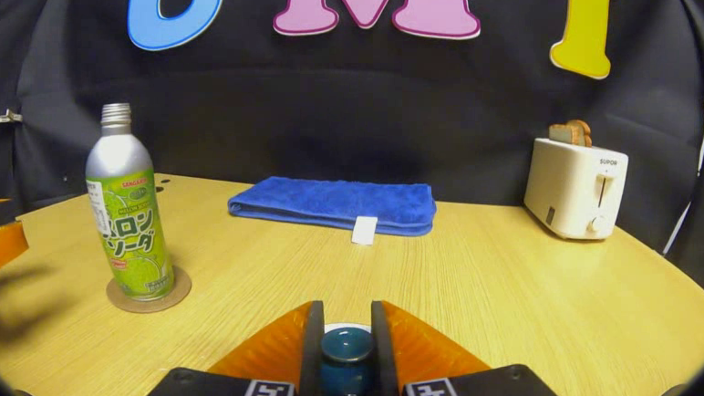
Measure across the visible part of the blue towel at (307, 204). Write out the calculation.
True span ≈ 37.4 cm
Opposite edges: (229, 201), (435, 210)
Apparent span = √((435 − 229)² + (210 − 201)²) = 206 px
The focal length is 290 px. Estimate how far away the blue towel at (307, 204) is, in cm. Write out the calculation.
Distance from the camera = focal length × true span ÷ apparent span = 290 × 37.4 ÷ 206 = 52.7 cm
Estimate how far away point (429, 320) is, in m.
0.233
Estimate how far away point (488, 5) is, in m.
0.399
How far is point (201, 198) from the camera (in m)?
0.572
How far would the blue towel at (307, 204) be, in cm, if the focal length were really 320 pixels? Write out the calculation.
Distance from the camera = focal length × true span ÷ apparent span = 320 × 37.4 ÷ 206 = 58.1 cm
